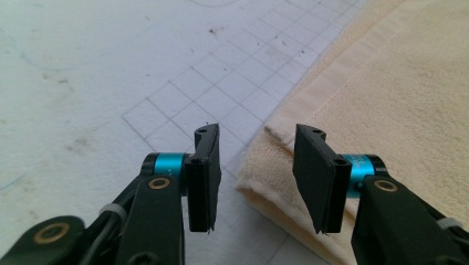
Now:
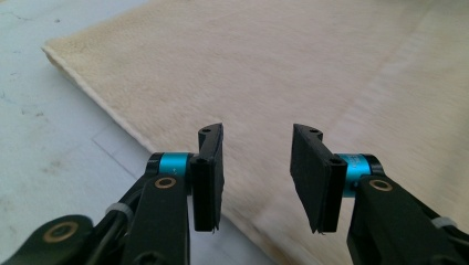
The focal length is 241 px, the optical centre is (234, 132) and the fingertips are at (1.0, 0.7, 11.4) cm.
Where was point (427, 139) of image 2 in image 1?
out of view
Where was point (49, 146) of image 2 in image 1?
[73, 120]
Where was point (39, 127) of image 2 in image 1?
[62, 96]
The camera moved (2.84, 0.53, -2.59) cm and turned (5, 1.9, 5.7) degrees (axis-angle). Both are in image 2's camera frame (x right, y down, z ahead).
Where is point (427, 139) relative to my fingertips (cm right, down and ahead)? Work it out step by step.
In image 1: out of view, so can't triangulate
Estimated depth: about 17.6 cm
Right of the camera: about 14.3 cm
Down from the camera: about 0.5 cm
From the fingertips = (right, down, depth) - fingertips = (14.3, 0.5, 17.6) - (1.0, 0.7, 11.4) = (13.3, -0.2, 6.2) cm
Is that point where the fingertips would close? no
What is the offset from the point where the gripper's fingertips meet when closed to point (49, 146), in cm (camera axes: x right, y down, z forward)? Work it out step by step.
In image 1: (73, 120)
Lens distortion: small, but there's too little parallax to triangulate reliably
Estimated depth: about 17.0 cm
Right of the camera: about -13.2 cm
Down from the camera: about 1.0 cm
From the fingertips = (right, down, depth) - fingertips = (-13.2, 1.0, 17.0) - (1.0, 0.7, 11.4) = (-14.2, 0.3, 5.6) cm
Is that point where the fingertips would close? no
